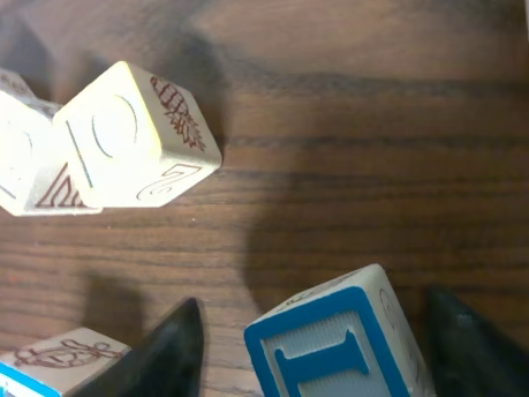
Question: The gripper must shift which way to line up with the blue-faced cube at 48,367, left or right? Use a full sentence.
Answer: The blue-faced cube at 48,367 lies to the gripper's left.

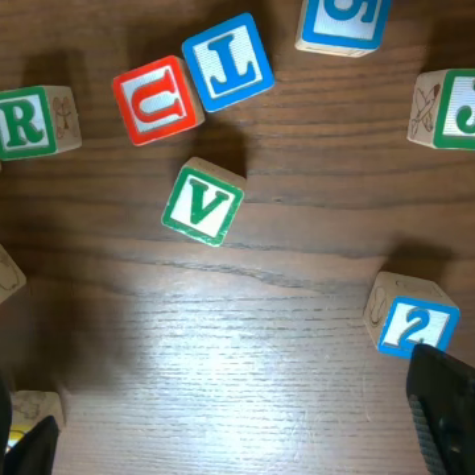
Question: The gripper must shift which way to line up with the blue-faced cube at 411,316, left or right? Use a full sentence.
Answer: The blue-faced cube at 411,316 lies to the gripper's right.

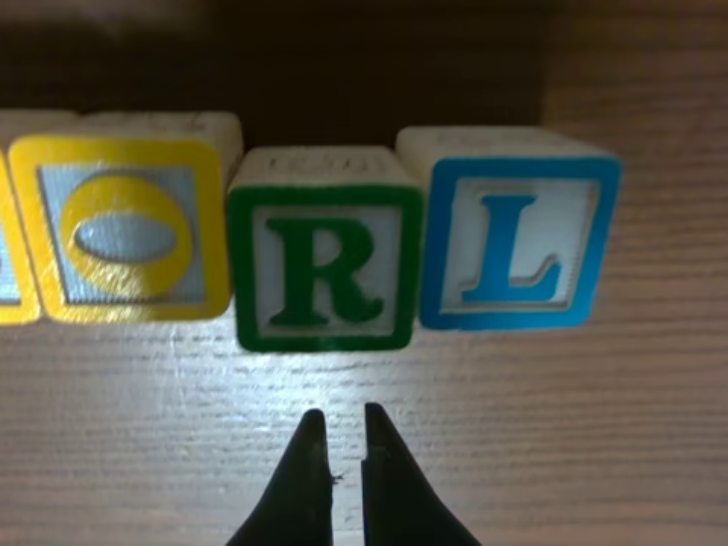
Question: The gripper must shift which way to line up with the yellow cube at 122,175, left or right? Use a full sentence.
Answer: The yellow cube at 122,175 lies to the gripper's left.

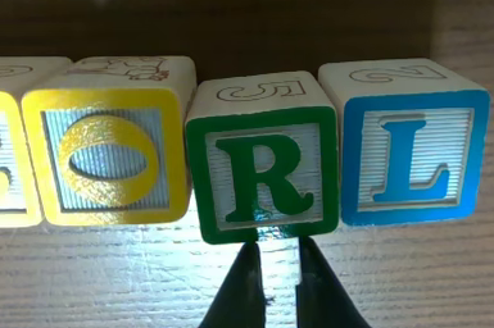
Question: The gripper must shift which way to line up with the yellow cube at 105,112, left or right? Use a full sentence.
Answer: The yellow cube at 105,112 lies to the gripper's left.

